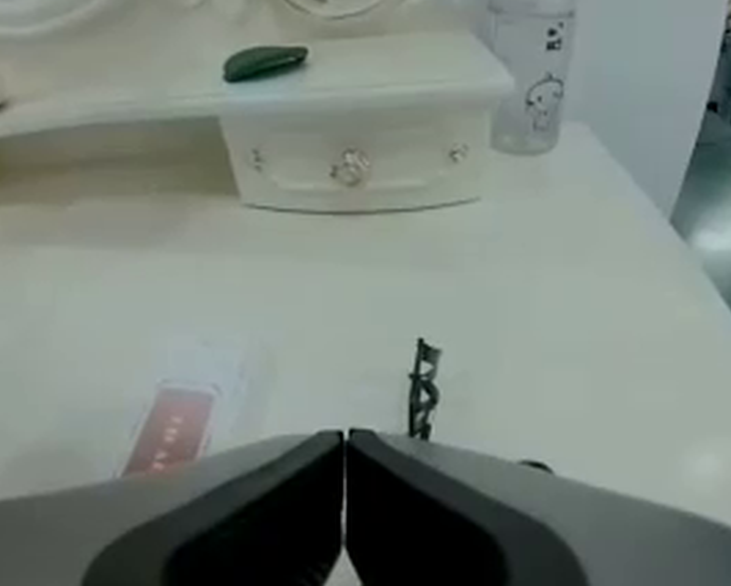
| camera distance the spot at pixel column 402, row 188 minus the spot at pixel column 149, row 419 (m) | 0.095 |
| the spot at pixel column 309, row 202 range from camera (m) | 0.265 |
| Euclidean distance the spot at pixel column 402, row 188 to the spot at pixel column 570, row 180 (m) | 0.135 |
